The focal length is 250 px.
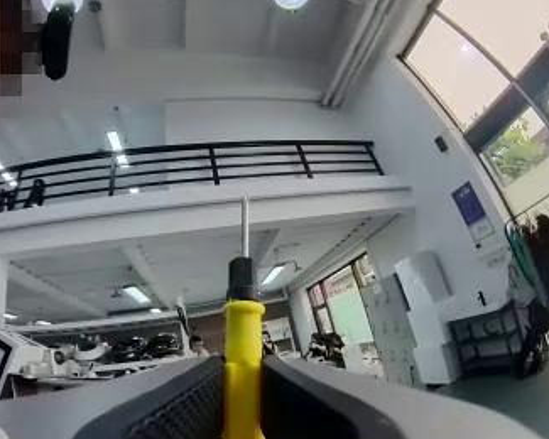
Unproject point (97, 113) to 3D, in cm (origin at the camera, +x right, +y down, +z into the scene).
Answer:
(-354.0, -221.5, 428.7)

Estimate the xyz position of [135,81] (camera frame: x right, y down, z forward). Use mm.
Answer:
(-2223, -2317, 3584)

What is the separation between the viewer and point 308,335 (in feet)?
19.62

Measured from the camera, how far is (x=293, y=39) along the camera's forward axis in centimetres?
415.5

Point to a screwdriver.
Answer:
(240,401)

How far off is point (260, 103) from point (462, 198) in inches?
129.11

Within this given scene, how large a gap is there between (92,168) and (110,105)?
1.37m

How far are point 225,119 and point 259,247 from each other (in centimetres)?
207.7

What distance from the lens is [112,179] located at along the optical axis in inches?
104.96

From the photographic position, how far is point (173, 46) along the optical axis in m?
3.94

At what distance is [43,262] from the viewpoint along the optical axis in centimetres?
271.2

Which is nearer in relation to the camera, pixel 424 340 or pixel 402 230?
pixel 424 340

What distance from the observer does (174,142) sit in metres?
3.39

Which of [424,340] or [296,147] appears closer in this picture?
[424,340]

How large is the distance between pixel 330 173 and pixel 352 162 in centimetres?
47.5

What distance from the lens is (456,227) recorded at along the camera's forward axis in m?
2.83

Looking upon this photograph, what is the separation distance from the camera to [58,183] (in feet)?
8.91
